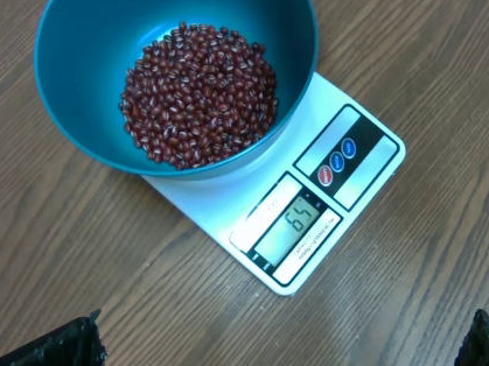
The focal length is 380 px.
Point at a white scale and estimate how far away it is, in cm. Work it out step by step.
Location: (277, 210)
Edges: (215, 240), (342, 92)
Size in the image = √((342 − 215)² + (240 − 92)²) = 195 px
True size ≈ 15.1 cm
Depth = focal length × true size ÷ size in the image = 380 × 15.1 ÷ 195 = 29.4 cm
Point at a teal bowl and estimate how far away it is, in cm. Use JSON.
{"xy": [97, 29], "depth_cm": 26.0}
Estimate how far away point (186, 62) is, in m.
0.28
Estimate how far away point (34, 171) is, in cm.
31.2
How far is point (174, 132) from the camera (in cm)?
26.3
